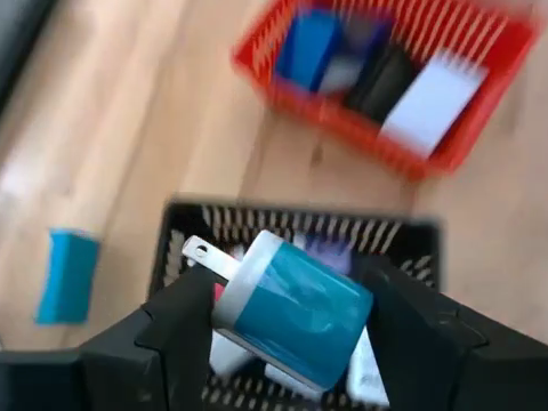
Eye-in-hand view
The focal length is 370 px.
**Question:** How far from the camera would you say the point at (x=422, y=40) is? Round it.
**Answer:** 26 centimetres, roughly.

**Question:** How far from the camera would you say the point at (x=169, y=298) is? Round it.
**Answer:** 8 centimetres, roughly.

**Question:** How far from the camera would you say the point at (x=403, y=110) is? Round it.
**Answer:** 24 centimetres, roughly.

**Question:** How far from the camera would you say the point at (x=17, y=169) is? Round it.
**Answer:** 30 centimetres, roughly.

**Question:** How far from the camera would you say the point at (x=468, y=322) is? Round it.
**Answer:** 7 centimetres, roughly.

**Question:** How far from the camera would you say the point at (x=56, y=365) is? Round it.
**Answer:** 3 centimetres, roughly.

